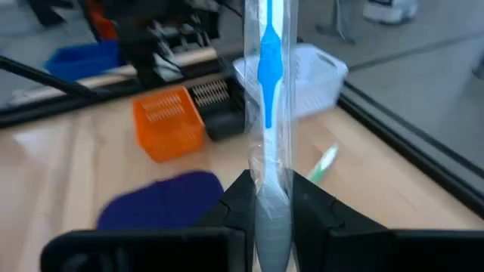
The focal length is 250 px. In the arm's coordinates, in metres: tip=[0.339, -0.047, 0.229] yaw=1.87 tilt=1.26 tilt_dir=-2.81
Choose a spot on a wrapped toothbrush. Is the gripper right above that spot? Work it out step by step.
Wrapped toothbrush: pixel (266, 98)
Spot straight below the gripper: (266, 178)
Offset right in the picture ≈ 0.003 m
Offset up in the picture ≈ 0.012 m
Picture right, in the arm's axes = (cos(yaw), sin(yaw)) = (cos(1.87), sin(1.87)) = (-0.295, 0.956)
Picture up, in the arm's axes = (-sin(yaw), cos(yaw)) = (-0.956, -0.295)
Move = offset right * picture right + offset up * picture up = 0.003 * (-0.295, 0.956) + 0.012 * (-0.956, -0.295) = (-0.012, -0.001) m
Target = tip + move = (0.339, -0.047) + (-0.012, -0.001) = (0.327, -0.048) m
Distance to move = sqrt((-0.012)^2 + (-0.001)^2) = 0.012 m
Lined up (within 0.02 m)? 0.012 < 0.02, so yes
